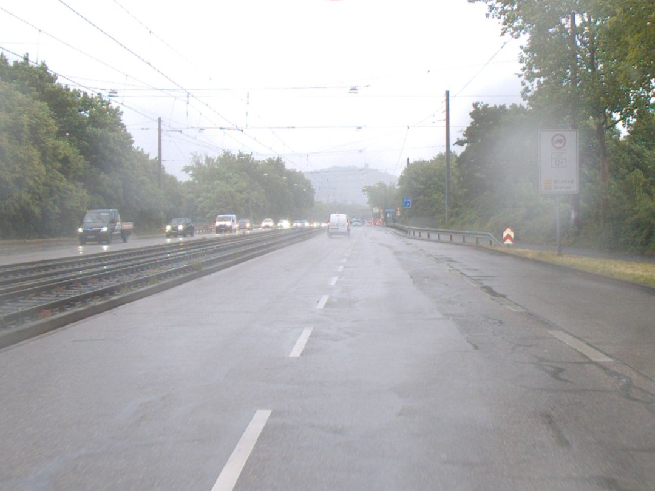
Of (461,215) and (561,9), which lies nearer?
(561,9)

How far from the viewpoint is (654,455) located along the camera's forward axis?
21.3ft

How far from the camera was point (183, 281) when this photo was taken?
22710mm

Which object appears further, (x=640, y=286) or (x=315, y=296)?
(x=640, y=286)

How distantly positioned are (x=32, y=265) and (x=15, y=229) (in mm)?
42446

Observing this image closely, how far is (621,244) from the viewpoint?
1696 inches

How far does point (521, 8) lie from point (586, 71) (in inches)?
253

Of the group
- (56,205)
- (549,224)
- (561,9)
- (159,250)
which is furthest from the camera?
(56,205)

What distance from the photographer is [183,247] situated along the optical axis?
52064 millimetres

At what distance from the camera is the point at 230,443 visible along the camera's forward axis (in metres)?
6.81

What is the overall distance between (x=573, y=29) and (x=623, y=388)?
37025mm

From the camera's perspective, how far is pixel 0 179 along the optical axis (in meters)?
66.7

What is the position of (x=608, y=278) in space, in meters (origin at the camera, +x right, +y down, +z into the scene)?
(7.37, 0.83, 25.32)

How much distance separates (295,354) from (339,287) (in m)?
10.8

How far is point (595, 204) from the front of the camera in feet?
165

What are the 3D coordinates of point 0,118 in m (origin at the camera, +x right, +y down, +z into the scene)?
(-21.60, -8.11, 66.57)

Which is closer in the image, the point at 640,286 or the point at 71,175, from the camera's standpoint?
the point at 640,286

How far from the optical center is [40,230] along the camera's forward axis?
246ft

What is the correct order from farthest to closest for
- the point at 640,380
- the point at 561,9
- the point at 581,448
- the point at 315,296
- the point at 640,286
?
1. the point at 561,9
2. the point at 640,286
3. the point at 315,296
4. the point at 640,380
5. the point at 581,448

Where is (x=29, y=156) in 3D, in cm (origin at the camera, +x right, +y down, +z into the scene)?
(-2046, -586, 6899)

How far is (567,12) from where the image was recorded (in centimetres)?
4317

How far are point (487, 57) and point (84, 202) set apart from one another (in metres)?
48.4

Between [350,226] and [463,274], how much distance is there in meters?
49.0
